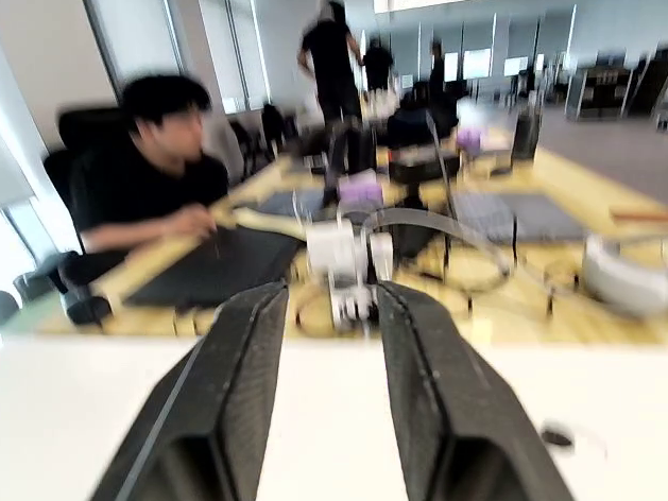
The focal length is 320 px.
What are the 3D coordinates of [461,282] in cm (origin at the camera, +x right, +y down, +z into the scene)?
(20.8, 5.4, 52.7)

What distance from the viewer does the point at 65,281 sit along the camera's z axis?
794mm

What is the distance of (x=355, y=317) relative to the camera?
0.431 meters

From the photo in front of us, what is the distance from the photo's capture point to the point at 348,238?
519mm

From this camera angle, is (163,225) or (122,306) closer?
(122,306)

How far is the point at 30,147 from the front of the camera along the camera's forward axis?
4.104ft

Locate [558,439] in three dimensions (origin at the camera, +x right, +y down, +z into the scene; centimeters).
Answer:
(20.0, 17.0, 28.0)

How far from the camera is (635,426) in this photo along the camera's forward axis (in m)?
0.284

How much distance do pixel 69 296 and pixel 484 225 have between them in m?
0.797

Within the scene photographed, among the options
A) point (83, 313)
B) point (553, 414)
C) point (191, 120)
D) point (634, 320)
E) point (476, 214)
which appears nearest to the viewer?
point (553, 414)

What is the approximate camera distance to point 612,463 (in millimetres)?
257

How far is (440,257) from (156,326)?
19.60 inches

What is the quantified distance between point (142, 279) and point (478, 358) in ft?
2.351

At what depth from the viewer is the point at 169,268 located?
639mm

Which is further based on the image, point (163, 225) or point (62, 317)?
point (163, 225)

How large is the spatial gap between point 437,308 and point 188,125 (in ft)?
3.482

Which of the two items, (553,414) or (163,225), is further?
(163,225)

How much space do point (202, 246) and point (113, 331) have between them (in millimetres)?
264

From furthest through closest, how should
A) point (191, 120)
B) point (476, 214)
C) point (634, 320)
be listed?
1. point (191, 120)
2. point (476, 214)
3. point (634, 320)

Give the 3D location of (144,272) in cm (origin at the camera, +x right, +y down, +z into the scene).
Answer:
(-39.8, 4.7, 67.6)

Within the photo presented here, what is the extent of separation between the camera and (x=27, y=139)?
1240mm

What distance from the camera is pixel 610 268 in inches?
16.49

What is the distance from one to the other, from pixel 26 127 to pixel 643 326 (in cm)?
183.5
